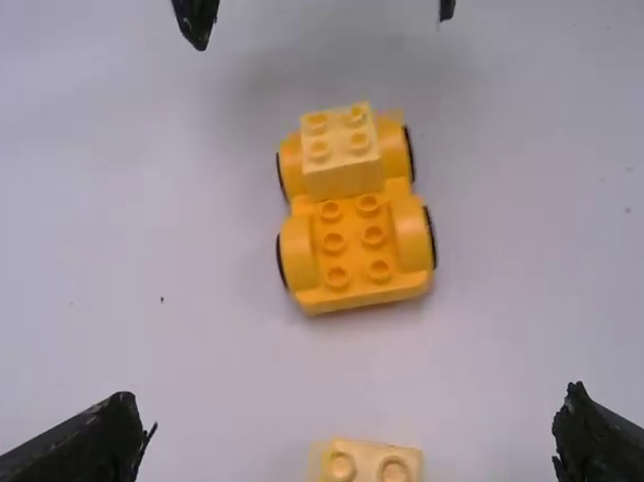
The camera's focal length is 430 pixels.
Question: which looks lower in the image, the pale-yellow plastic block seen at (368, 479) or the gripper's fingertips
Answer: the pale-yellow plastic block seen at (368, 479)

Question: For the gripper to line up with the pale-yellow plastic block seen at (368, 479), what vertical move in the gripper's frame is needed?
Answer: down 36 mm

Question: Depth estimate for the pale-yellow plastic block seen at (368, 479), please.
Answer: 121 mm

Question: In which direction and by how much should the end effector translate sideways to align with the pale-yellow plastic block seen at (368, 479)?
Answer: right 7 mm

